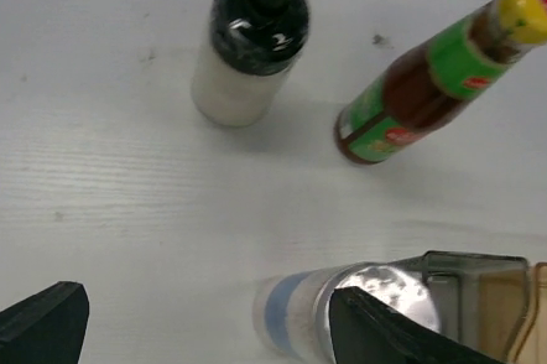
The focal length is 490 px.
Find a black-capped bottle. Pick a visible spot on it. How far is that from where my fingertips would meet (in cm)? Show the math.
Where the fingertips would meet: at (206, 294), depth ≈ 14.9 cm
Black-capped bottle: at (248, 40), depth ≈ 26.6 cm
Forward = object depth − fingertip depth = 26.6 − 14.9 = 11.7 cm
Right of the fingertips ≈ 1.9 cm
Down from the fingertips ≈ -12.7 cm
Distance = √(forward² + right² + down²) = √(11.7² + 1.9² + (-12.7)²) = 17.4 cm
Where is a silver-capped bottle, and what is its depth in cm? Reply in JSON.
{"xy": [310, 312], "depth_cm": 23.0}
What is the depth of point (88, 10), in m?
0.368
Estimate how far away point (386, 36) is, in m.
0.405
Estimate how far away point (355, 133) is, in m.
0.349
